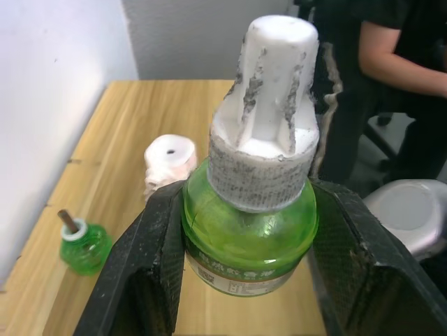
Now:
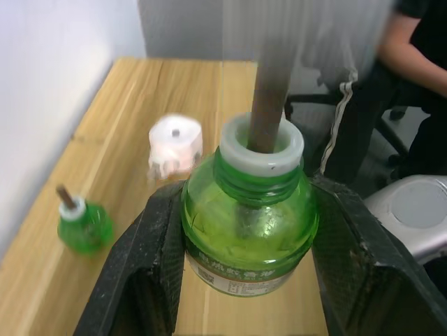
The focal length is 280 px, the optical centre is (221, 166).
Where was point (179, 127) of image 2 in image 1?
[174, 146]
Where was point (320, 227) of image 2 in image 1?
on the gripper
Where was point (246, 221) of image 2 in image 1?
moved
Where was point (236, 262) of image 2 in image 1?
moved
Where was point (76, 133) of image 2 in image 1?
[73, 156]
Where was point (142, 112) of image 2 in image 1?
[137, 133]
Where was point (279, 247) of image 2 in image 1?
moved
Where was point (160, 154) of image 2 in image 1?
[156, 173]
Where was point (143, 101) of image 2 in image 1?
[137, 122]
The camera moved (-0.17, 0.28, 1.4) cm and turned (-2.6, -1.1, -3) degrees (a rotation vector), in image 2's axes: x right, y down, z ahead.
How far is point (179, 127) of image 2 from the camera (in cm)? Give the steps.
Match in image 1: (174, 146)
Lens distortion: small
Corrected for the turn = (174, 146) rotated by (2.6, 1.1, 3) degrees = (181, 131)
Shift in y = 131 - 127 = 4 px, too small to triangulate
Estimated depth: about 33.0 cm
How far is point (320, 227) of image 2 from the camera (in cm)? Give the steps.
Match in image 1: it moves with the camera, so can't triangulate
Estimated depth: about 8.1 cm
